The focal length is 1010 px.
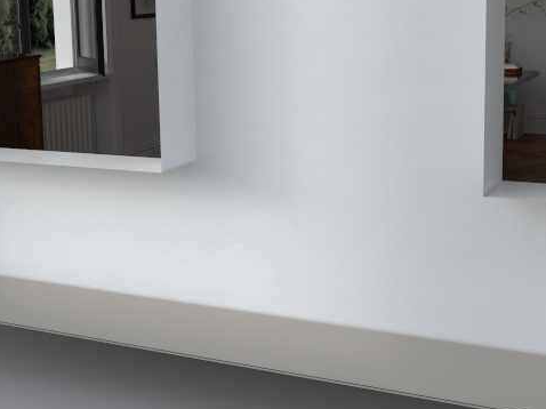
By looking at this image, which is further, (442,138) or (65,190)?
(65,190)

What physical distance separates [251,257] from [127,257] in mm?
631

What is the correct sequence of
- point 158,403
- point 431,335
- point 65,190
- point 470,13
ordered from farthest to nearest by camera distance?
point 158,403, point 65,190, point 431,335, point 470,13

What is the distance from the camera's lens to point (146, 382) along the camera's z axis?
208 inches

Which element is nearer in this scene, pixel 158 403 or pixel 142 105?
pixel 158 403

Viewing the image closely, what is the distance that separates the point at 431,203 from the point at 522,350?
25.0 inches

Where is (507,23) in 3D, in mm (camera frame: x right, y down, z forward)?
(2362, -1839, 10479)

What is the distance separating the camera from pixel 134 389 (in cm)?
519

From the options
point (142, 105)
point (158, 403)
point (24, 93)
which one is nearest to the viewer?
point (158, 403)

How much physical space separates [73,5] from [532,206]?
551cm

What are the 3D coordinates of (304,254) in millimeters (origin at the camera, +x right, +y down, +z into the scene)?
(126, 203, 4239)

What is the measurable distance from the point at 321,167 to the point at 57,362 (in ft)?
7.28

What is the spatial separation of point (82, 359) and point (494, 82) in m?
2.97

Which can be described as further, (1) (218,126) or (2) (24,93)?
(2) (24,93)

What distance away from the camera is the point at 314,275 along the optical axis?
4.24m

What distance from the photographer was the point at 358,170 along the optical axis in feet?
13.3

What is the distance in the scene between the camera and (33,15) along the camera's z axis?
499 inches

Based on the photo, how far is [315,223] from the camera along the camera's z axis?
165 inches

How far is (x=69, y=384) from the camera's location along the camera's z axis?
5243 mm

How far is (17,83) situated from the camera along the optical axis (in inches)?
246

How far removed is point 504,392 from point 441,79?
1.21 m

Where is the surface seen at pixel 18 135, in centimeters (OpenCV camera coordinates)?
(-161, -43, 628)

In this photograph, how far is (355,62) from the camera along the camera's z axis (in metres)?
3.98
